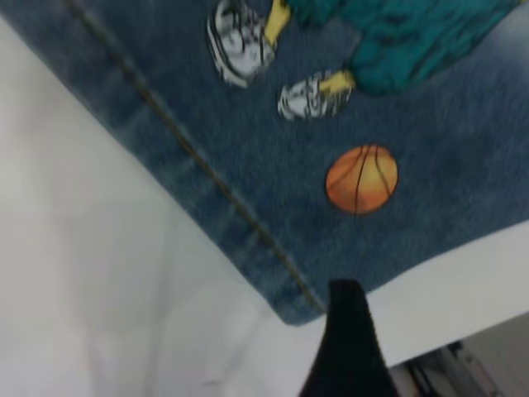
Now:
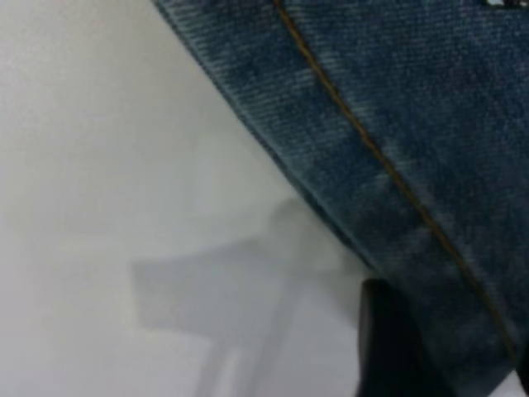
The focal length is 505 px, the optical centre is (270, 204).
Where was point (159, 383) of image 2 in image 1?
[138, 354]
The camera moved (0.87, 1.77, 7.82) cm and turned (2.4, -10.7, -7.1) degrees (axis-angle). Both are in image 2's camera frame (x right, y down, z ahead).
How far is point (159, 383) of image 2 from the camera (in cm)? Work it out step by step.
Same point in image 1: (138, 354)
Lens distortion: small
Corrected for the turn = (138, 354) rotated by (-2.4, 10.7, 7.1) degrees = (216, 360)
Parallax in x = 216 − 159 = 57 px
Pixels from centre = 216 − 270 = -54 px
Depth = (focal length × move right − pixels from centre × move ahead) ÷ parallax = (505 × 0.87 − (-54) × 7.82) ÷ 57 = (439.35 − (-422.28)) ÷ 57 = 861.63 ÷ 57 = 15.1 cm
